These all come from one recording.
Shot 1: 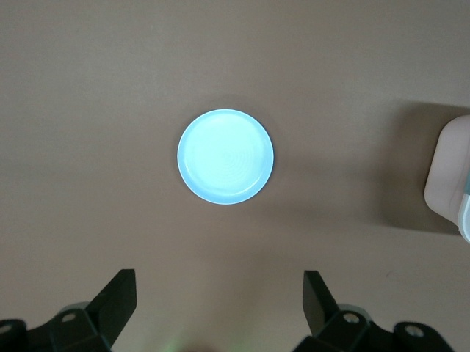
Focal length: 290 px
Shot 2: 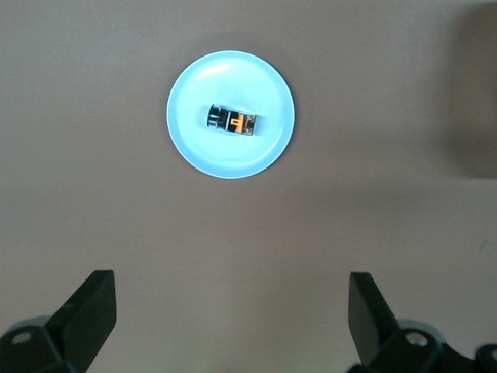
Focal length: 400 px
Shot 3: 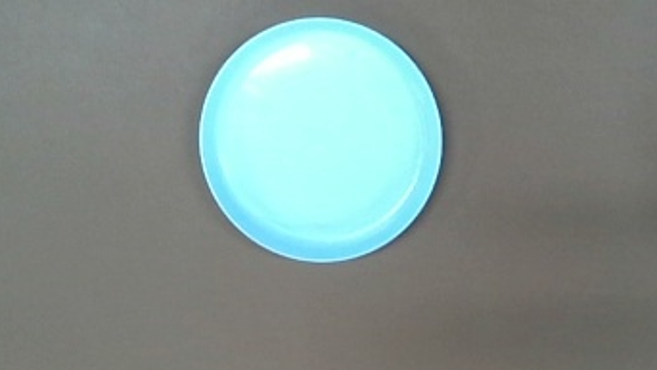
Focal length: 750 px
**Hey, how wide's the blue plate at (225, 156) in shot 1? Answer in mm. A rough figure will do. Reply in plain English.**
Looks like 188 mm.

